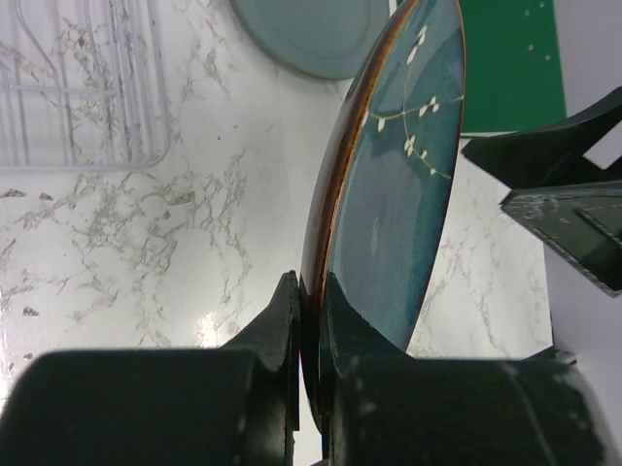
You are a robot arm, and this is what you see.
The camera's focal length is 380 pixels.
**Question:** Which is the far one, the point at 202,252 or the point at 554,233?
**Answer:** The point at 202,252.

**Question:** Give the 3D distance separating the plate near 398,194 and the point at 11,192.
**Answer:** 28.9 centimeters.

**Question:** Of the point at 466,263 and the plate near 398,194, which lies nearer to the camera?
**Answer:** The plate near 398,194.

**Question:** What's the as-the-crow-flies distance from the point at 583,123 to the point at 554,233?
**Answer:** 11.0 centimeters.

